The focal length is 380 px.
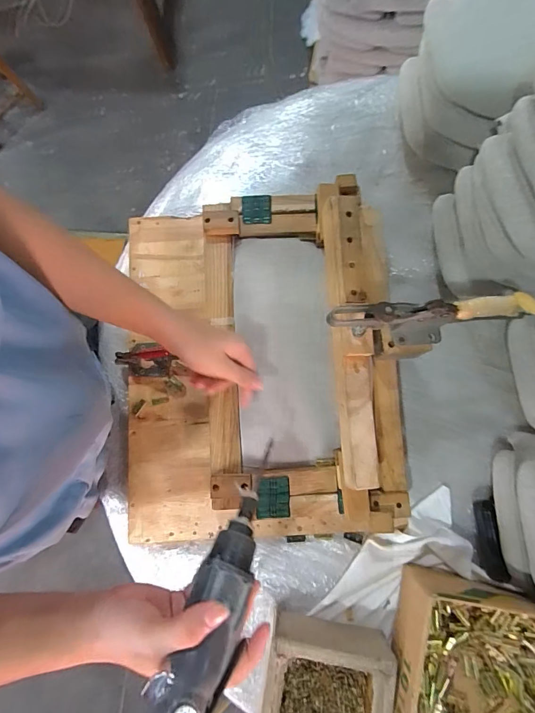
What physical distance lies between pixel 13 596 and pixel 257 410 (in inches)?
13.01

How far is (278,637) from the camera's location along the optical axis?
1.643ft

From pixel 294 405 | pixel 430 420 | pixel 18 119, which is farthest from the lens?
pixel 18 119

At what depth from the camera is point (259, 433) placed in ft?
1.798

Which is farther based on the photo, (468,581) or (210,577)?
(468,581)

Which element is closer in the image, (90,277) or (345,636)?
(90,277)

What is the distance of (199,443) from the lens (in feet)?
1.978

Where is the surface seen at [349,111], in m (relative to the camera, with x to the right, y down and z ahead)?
(0.155, -0.459, 0.711)

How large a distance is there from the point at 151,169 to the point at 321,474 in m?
1.599

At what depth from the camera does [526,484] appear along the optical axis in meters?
0.517

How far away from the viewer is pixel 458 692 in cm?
54.2

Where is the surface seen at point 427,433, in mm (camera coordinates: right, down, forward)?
(259, 124, 615)

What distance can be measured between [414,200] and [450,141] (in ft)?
0.333

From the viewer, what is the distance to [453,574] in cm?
56.9

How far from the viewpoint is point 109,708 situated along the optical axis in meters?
1.255

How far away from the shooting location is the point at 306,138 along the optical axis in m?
0.711

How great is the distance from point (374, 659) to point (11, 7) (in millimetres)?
3036

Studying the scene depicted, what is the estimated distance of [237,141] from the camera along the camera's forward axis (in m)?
0.720

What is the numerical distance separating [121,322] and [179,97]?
66.77 inches

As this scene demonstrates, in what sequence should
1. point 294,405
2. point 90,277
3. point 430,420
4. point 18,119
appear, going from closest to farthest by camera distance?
point 90,277 < point 294,405 < point 430,420 < point 18,119

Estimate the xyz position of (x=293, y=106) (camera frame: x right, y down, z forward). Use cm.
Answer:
(5.0, -47.8, 72.5)

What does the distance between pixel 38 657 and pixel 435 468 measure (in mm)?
546

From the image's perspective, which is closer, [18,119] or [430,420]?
[430,420]
